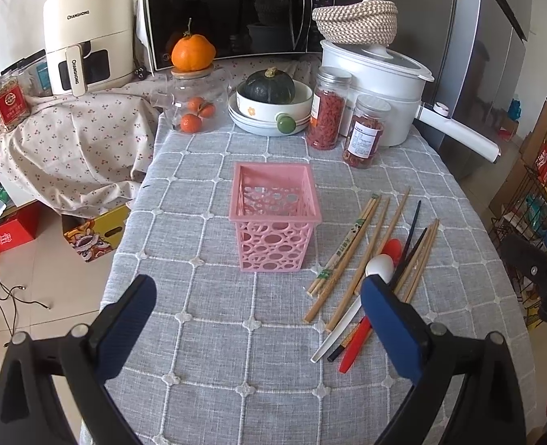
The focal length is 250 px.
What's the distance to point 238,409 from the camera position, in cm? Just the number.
18.0
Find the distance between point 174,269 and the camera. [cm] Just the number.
27.2
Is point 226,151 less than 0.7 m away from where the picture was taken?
yes
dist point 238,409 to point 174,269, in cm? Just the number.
17.2
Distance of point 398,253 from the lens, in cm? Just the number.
29.8
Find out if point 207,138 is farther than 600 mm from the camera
no
